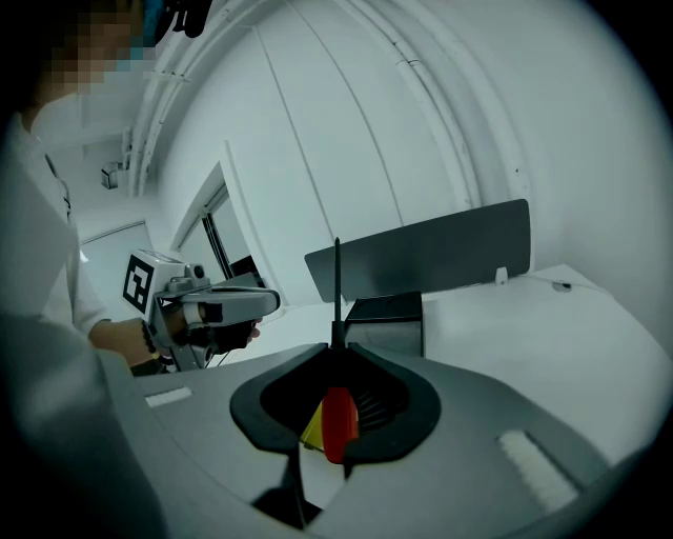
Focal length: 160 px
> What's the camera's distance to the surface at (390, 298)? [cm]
44.4 cm.
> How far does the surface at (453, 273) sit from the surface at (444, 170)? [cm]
36.3 cm.
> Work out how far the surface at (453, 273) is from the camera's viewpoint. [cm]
44.8 cm.
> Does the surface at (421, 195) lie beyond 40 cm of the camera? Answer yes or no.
Yes.
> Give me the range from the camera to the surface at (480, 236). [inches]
14.6 in.
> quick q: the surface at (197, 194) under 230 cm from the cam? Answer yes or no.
Yes.
